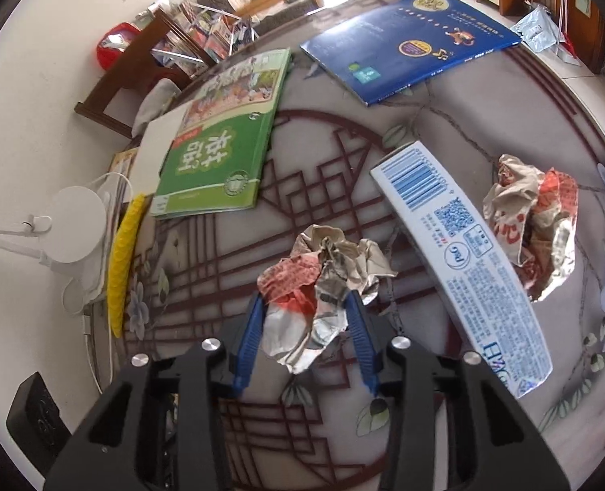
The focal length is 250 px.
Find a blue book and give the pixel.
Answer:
(408, 36)

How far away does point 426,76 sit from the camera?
17.1cm

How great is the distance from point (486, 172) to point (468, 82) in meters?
0.10

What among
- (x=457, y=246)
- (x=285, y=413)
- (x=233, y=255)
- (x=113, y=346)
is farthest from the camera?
(x=113, y=346)

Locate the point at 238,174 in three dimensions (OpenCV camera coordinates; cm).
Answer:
(-6.4, -7.1, 23.3)

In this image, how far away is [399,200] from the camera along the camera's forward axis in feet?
0.39

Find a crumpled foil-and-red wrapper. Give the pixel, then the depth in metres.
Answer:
(328, 260), 0.129 metres

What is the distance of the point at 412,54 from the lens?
17.9 cm

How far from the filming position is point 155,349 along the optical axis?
0.25 meters

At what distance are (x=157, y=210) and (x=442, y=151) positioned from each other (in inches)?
12.80

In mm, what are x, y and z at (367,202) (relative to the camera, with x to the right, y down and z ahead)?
(48, -32, 176)

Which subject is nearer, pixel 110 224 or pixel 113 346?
pixel 113 346

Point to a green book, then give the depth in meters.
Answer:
(224, 144), 0.253 meters

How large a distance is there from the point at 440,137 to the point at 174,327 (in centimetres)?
31.9

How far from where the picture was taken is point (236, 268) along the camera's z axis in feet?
0.71

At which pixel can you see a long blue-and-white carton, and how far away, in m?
[464, 256], 0.097 m

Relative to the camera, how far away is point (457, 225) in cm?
10.1

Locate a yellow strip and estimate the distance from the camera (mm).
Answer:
(122,264), 296 mm

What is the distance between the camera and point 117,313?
0.938 feet

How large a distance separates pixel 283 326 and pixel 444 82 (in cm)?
24.6

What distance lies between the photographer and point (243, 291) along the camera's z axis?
0.21 m

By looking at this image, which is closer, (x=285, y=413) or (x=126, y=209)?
(x=285, y=413)
